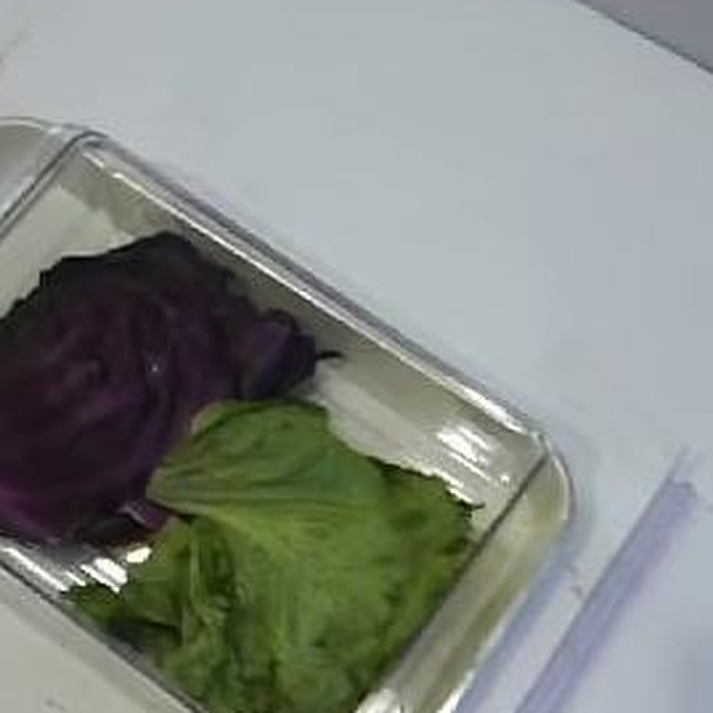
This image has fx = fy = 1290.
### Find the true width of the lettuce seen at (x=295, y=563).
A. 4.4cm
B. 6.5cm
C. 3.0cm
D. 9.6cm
D

